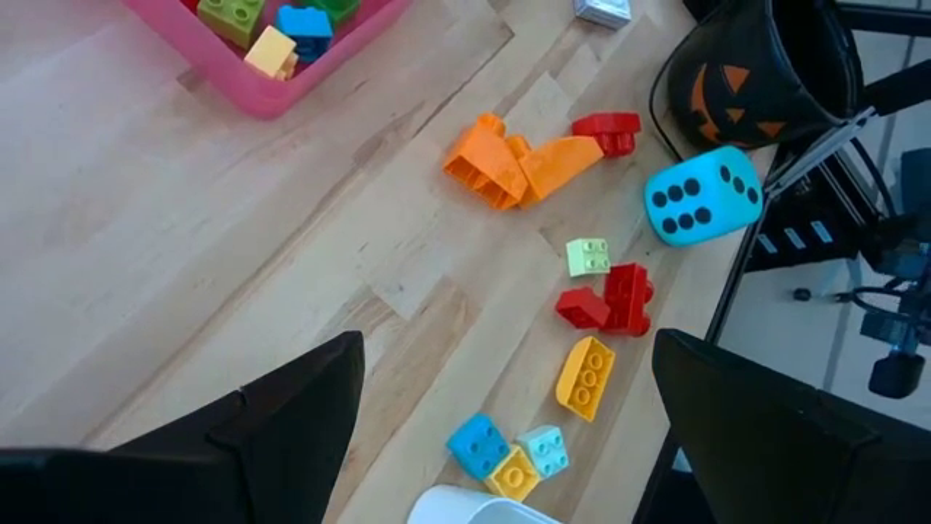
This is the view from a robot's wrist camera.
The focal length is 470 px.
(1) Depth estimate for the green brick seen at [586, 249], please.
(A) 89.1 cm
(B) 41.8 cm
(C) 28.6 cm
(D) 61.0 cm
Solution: (B) 41.8 cm
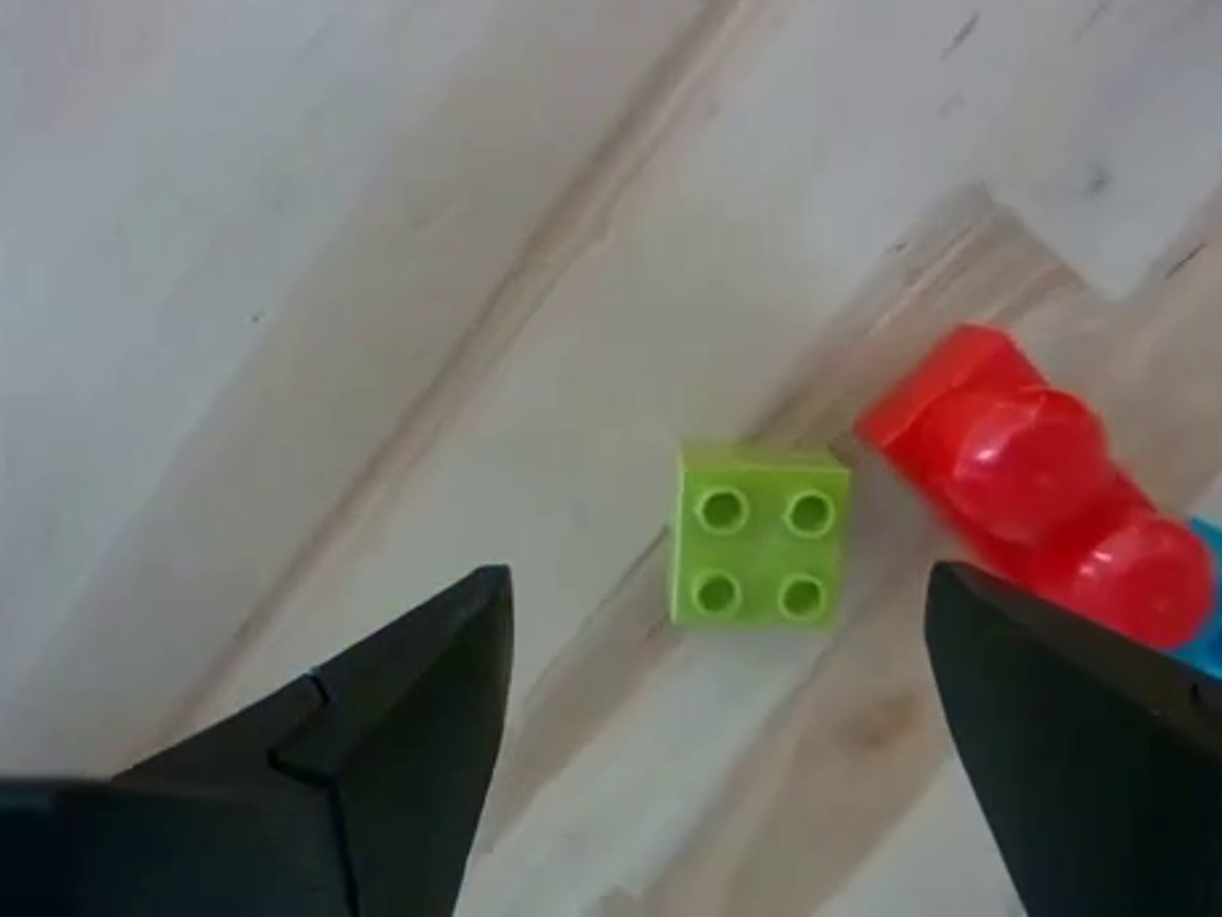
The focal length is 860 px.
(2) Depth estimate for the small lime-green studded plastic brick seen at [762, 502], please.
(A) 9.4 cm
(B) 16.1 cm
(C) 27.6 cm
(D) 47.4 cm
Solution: (B) 16.1 cm
